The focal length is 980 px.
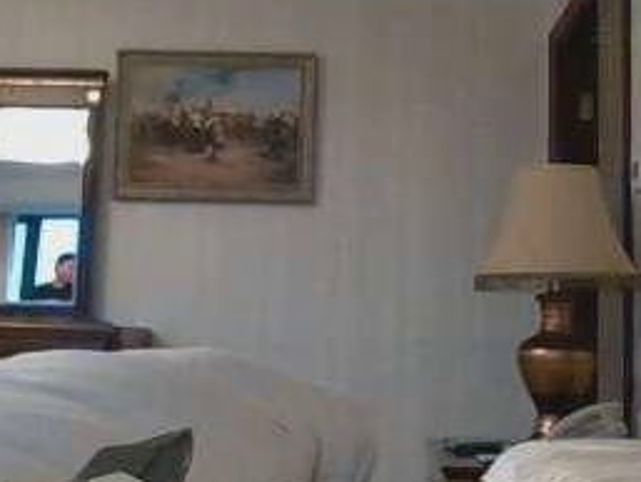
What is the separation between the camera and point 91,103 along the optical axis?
3.865 m

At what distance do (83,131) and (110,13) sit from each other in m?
0.492

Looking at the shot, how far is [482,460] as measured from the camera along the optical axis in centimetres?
211.9

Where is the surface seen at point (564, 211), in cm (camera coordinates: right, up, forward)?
(61.1, 7.5, 240.3)

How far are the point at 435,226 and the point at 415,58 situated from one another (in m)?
0.676

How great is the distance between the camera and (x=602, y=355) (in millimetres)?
2779

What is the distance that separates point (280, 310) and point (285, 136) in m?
0.685

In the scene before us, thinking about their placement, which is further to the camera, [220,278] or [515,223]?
[220,278]

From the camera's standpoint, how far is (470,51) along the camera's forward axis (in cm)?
386.7

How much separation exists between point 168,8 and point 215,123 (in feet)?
1.671

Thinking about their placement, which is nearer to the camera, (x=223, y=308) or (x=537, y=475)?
(x=537, y=475)

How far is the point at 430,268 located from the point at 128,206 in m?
1.201

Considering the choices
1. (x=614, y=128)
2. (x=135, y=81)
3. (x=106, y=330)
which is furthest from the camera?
(x=135, y=81)

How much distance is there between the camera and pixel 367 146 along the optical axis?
12.617 ft

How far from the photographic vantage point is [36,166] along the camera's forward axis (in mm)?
3863

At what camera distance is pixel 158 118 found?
3886 mm

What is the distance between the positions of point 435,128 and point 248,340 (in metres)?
1.104

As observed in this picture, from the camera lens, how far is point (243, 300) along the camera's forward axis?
3803 mm

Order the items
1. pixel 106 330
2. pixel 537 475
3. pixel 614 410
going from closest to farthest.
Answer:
pixel 537 475 < pixel 614 410 < pixel 106 330

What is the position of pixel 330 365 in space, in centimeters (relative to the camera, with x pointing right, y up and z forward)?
(4.3, -47.7, 376.0)

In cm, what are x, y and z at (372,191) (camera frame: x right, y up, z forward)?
(20.9, 19.7, 382.7)

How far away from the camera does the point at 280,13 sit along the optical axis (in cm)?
391.2

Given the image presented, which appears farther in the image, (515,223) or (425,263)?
(425,263)
